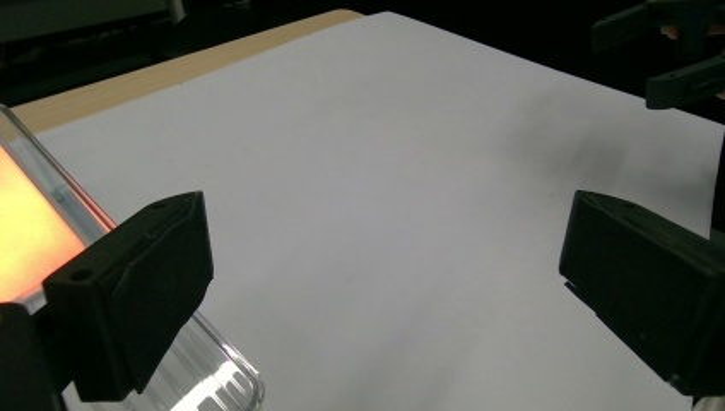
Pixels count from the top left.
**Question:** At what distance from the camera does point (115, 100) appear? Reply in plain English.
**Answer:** About 40.1cm from the camera.

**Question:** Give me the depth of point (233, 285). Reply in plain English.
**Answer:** About 23.8cm from the camera.

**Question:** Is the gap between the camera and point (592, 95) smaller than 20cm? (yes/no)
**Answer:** no

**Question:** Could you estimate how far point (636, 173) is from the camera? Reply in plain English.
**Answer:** Approximately 36.7cm.

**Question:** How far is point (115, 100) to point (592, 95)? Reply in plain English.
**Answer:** ~57.8cm

